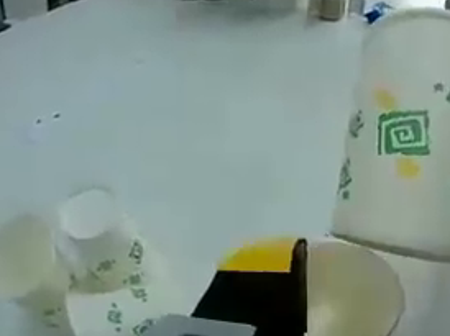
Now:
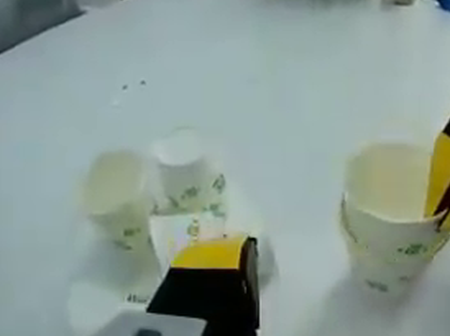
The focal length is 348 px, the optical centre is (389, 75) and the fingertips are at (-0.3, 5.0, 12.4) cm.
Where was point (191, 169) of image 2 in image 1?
[101, 242]
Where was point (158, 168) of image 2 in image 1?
[68, 240]
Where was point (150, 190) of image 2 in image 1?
[64, 262]
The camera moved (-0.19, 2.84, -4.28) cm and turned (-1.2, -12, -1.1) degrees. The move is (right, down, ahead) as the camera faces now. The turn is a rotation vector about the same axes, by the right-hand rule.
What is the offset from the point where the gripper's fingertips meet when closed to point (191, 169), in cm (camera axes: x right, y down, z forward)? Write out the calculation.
Match in image 1: (101, 242)
Lens distortion: too large to triangulate
Depth ≈ 22.7 cm
Right of the camera ≈ -15.1 cm
Down from the camera ≈ 7.2 cm
Offset = (right, down, depth) − fingertips = (-15.1, 7.2, 22.7) − (-0.3, 5.0, 12.4) = (-14.8, 2.2, 10.3) cm
Is that point where the fingertips would close? no
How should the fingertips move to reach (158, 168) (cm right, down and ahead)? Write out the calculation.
Match in image 1: (68, 240)
Lens distortion: too large to triangulate
Depth ≈ 22.0 cm
Right of the camera ≈ -18.0 cm
Down from the camera ≈ 7.3 cm
Offset = (right, down, depth) − fingertips = (-18.0, 7.3, 22.0) − (-0.3, 5.0, 12.4) = (-17.7, 2.3, 9.6) cm
Is that point where the fingertips would close? no
